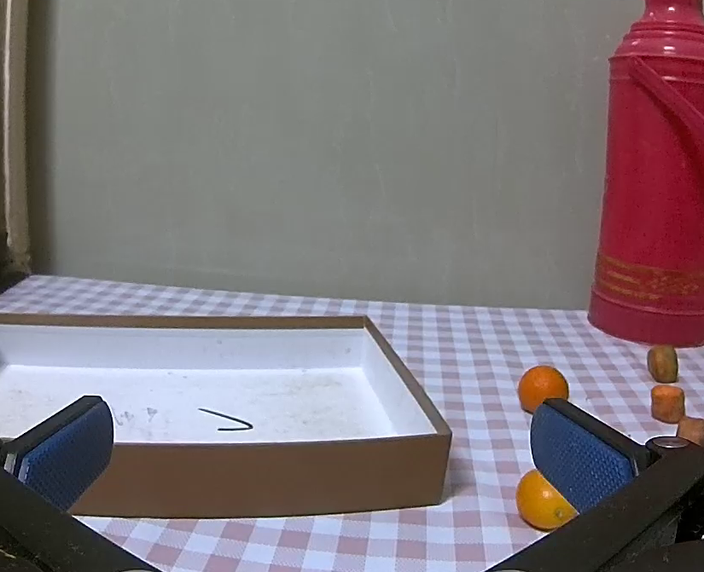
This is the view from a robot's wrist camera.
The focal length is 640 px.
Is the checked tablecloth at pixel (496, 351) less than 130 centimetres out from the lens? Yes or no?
yes
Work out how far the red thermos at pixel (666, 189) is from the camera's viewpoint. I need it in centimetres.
around 56.9 centimetres
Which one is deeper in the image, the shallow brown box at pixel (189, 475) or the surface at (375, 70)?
the surface at (375, 70)
